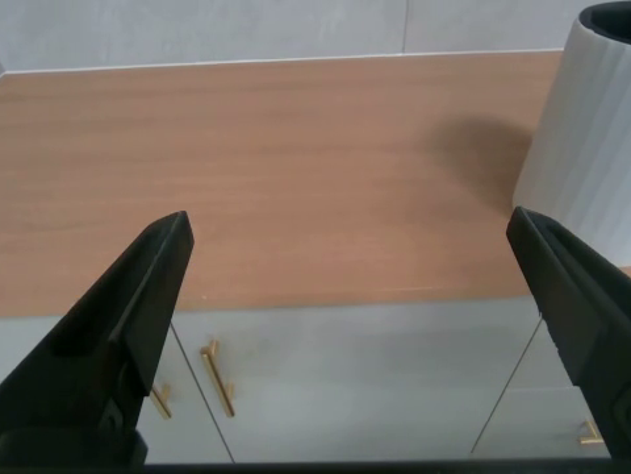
### Let me know the depth of the surface at 258,271. I need it in cm.
43.1 cm

### Say the depth of the surface at 385,341. I need it in cm.
47.0 cm

### How far apart, point to point, are the surface at 385,341 and the surface at 145,61? I need it in cm.
71.4 cm

### Of the surface at 350,248 and the surface at 158,82, which is a longer way from the camera?
the surface at 158,82

### Say how far the surface at 405,349 is from the surface at 158,82. I need it in cm.
63.4 cm

### The surface at 405,349 or the surface at 145,61, farther from camera?
the surface at 145,61

### depth from camera for the surface at 287,30
I need it in cm.
80.5 cm

